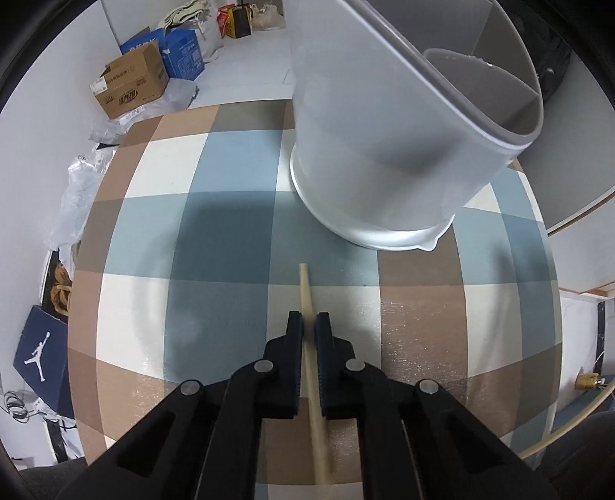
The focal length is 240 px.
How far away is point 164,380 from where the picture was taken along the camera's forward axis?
0.111m

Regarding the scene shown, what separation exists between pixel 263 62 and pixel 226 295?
1.274m

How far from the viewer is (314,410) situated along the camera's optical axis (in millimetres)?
110

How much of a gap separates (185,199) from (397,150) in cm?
14.1

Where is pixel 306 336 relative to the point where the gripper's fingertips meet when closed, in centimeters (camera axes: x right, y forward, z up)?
(0.0, -1.1, -0.4)

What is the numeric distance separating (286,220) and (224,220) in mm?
40

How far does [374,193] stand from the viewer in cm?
9.1

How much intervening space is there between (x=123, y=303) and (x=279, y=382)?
0.125 metres

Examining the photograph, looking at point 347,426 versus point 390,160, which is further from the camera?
point 347,426

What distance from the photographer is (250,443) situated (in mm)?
45

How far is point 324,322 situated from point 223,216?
0.092 metres

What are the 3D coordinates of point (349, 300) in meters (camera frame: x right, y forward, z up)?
(0.024, 0.132, -0.022)

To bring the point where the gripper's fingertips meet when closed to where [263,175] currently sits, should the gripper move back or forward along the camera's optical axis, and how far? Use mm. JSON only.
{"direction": "forward", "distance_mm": 24}

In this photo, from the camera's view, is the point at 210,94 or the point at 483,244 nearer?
the point at 483,244

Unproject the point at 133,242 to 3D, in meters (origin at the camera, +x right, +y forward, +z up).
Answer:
(-0.123, 0.136, 0.015)

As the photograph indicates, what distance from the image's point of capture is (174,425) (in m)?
0.047

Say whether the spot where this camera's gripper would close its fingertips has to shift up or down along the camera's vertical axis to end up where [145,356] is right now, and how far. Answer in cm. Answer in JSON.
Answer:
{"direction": "down", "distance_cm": 2.4}

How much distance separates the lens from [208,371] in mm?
116

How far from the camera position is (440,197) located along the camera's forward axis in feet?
0.263

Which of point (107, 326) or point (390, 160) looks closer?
point (390, 160)

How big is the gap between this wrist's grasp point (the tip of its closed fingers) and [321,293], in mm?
19

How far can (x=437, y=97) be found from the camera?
0.039 m

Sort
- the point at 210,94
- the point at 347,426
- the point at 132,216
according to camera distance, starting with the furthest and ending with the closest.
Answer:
1. the point at 210,94
2. the point at 132,216
3. the point at 347,426

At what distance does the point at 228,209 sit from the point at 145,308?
0.085 meters

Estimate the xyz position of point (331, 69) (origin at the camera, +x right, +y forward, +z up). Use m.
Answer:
(0.007, 0.050, 0.055)

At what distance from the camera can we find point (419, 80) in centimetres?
3.8

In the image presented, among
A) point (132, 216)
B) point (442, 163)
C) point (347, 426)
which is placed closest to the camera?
point (442, 163)
